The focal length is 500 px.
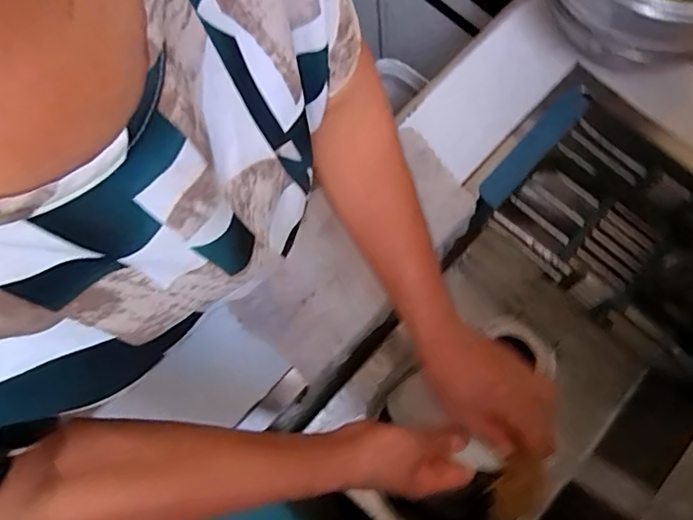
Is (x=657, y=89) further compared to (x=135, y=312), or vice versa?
(x=657, y=89)

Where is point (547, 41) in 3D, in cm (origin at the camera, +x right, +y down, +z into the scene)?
(26.2, -28.3, 62.5)

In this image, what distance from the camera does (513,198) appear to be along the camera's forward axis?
664 mm

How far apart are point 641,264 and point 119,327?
0.630m

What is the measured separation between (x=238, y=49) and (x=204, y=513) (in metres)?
0.311

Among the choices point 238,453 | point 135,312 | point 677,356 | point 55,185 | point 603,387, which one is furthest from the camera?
point 603,387

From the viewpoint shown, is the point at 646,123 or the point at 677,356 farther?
the point at 646,123

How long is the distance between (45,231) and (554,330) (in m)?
0.797

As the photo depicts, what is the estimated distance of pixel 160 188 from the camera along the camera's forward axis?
0.710ft

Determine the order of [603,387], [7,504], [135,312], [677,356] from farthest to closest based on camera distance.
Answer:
[603,387] → [677,356] → [7,504] → [135,312]

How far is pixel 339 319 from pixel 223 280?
29.4cm

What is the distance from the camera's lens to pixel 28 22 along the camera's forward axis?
0.531 feet

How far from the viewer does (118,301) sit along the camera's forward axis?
9.23 inches

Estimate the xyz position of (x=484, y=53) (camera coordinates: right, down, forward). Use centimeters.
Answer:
(18.9, -28.0, 66.5)

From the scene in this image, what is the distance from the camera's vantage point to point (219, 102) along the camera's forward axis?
0.796 feet

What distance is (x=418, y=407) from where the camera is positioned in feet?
1.615

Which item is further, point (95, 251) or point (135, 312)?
point (135, 312)

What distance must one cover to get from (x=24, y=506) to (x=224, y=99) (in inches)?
10.37

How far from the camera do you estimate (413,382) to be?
502 millimetres

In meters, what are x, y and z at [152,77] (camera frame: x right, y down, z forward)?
(-0.069, -0.066, 0.195)

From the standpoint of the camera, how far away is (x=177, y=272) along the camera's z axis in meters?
0.253

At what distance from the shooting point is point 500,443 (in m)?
0.409

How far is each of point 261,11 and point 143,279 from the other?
13.2 cm
